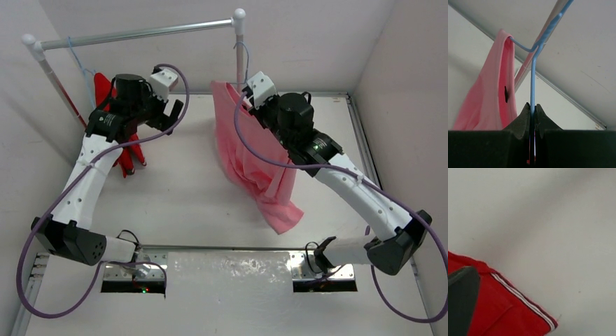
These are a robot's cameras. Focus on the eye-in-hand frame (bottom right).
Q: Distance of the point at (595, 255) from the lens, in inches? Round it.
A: Roughly 18 inches.
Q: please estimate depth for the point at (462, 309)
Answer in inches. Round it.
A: Roughly 5 inches.
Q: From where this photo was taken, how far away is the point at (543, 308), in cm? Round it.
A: Roughly 48 centimeters.
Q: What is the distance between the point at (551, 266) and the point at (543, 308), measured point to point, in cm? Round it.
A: Roughly 6 centimeters.
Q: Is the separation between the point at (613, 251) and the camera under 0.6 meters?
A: Yes.
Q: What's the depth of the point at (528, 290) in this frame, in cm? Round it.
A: Roughly 49 centimeters.
